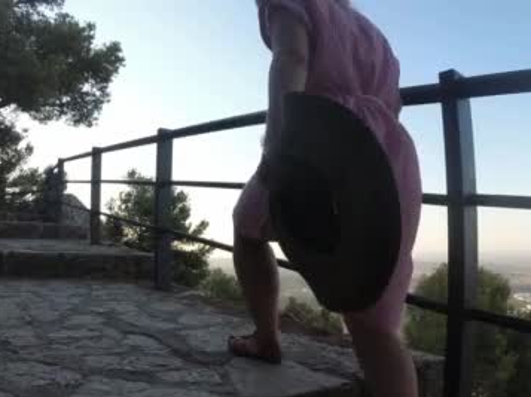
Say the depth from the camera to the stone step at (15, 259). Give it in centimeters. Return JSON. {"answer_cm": 382.3}
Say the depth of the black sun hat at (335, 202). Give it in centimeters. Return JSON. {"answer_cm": 133.2}
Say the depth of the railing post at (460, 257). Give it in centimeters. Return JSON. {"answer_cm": 173.7}
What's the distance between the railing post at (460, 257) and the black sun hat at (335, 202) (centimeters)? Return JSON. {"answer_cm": 54.5}
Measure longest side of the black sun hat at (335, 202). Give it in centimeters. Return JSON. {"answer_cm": 41.2}
